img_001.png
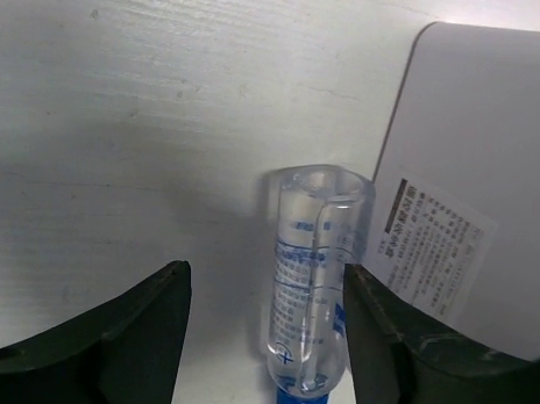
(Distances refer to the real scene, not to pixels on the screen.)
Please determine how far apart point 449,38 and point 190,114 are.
~8.6 cm
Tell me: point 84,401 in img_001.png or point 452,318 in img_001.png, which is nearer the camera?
point 84,401 in img_001.png
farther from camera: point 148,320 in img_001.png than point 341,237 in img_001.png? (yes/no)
no
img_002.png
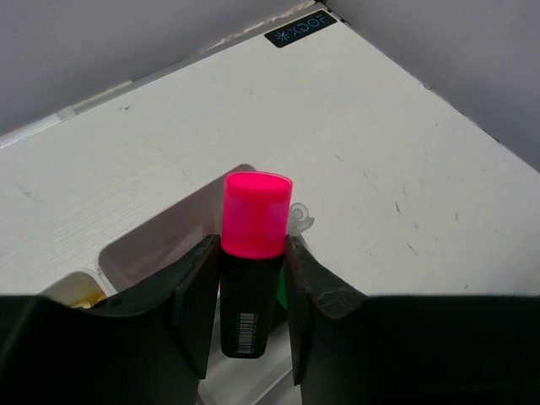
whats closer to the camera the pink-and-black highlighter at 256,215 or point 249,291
the pink-and-black highlighter at 256,215
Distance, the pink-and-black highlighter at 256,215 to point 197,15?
~38.2 cm
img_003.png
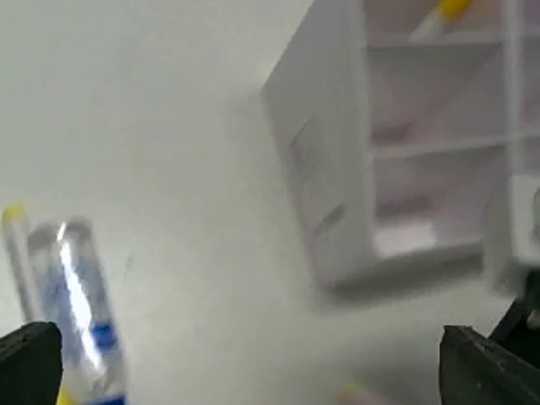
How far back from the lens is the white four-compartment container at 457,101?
~41.0 cm
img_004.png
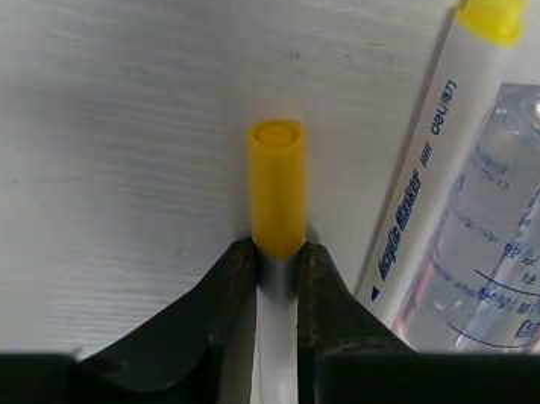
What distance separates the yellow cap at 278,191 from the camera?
~12.9 cm
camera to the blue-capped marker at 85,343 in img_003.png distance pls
~32.3 cm
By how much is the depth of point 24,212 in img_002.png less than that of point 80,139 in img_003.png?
8.4 cm
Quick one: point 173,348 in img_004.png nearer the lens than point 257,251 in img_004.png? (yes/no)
yes
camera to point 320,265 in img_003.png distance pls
~40.1 cm
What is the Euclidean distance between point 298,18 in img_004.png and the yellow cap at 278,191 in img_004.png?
~3.7 cm
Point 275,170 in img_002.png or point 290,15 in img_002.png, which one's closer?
point 275,170 in img_002.png
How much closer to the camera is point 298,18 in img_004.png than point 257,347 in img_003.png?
27.0 cm
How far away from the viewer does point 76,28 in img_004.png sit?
~11.0 cm
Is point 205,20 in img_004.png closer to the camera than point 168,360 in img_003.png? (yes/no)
yes
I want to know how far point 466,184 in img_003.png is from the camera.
~41.4 cm
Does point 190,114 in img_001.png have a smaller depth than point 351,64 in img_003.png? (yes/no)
yes
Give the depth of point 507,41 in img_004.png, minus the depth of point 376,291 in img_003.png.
-31.6 cm
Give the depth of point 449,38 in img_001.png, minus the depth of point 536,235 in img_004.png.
3.4 cm
